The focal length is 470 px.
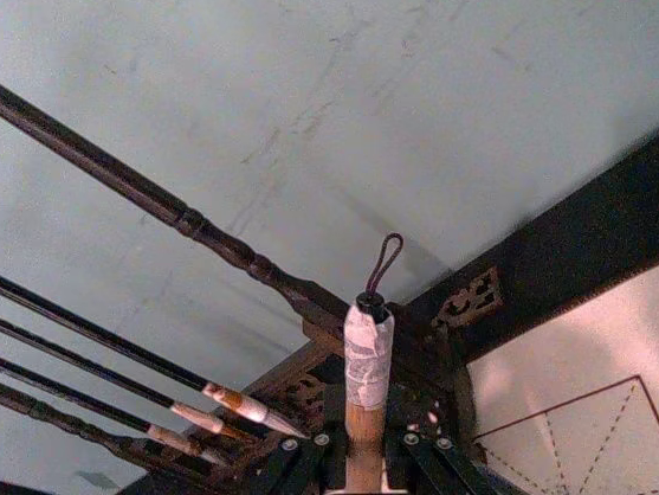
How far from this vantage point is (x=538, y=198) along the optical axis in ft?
1.104

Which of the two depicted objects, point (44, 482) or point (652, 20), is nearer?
point (652, 20)

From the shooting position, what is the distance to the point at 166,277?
0.436m

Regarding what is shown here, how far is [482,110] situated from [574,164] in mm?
79

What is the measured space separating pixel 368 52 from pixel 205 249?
218 mm

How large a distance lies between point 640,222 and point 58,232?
442 mm

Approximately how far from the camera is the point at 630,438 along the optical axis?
0.205m

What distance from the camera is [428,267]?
15.56 inches

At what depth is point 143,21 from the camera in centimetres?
28.1

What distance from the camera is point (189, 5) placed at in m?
0.272

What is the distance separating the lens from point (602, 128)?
0.297 meters

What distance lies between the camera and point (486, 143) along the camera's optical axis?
31.3 centimetres

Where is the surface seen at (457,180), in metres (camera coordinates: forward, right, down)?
(0.335, 0.093, -0.048)

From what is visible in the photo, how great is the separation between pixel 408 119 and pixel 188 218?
16.4 cm

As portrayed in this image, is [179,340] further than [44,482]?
No

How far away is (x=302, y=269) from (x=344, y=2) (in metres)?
0.219

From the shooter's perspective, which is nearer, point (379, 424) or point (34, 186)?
point (379, 424)

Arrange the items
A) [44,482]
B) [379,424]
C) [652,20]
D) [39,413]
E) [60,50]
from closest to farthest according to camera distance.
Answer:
[379,424] → [652,20] → [60,50] → [39,413] → [44,482]

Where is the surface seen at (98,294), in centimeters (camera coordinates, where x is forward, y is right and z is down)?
(46.4, -22.8, 4.6)

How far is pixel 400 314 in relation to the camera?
11.65 inches

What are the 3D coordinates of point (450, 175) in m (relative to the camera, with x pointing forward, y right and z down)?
(0.333, 0.087, -0.051)

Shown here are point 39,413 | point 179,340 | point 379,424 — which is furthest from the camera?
point 179,340

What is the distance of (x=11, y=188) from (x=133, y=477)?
596 millimetres
